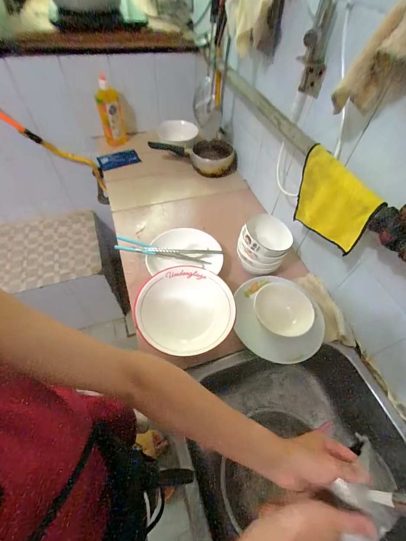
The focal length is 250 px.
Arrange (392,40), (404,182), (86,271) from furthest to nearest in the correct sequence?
(86,271) → (404,182) → (392,40)

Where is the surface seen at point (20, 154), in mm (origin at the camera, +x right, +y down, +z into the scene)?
(-638, -407, 867)

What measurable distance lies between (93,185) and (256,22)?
2.664ft

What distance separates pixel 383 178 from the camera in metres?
0.434

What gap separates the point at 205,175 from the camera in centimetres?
87.9

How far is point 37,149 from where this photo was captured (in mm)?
871

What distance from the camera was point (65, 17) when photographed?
2.483ft

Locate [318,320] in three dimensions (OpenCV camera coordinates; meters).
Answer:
(0.245, 0.106, 0.525)

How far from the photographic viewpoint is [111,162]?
0.922m

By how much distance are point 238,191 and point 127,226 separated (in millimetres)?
399

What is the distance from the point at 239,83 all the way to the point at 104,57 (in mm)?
467

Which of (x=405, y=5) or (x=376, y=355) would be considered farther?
(x=376, y=355)

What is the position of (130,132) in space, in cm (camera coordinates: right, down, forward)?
(-28.3, -54.4, 97.3)

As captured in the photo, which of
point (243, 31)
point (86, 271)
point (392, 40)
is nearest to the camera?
point (392, 40)

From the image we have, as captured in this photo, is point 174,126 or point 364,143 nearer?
point 364,143

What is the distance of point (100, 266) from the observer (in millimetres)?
1058

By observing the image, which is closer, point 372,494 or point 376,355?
point 372,494

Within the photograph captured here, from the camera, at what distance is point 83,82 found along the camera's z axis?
2.561ft

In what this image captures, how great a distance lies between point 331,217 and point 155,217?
508 mm

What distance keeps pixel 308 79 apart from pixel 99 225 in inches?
39.89

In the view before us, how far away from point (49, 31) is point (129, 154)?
1.287ft

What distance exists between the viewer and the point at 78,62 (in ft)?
2.503

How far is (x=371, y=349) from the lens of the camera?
1.667ft
